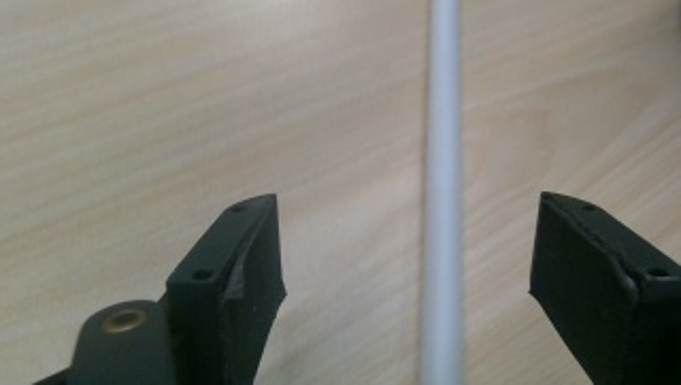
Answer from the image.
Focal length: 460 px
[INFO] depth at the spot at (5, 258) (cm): 14
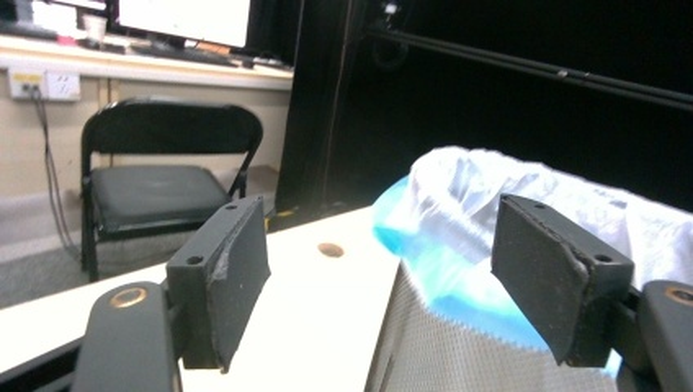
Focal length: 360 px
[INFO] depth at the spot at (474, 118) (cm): 139
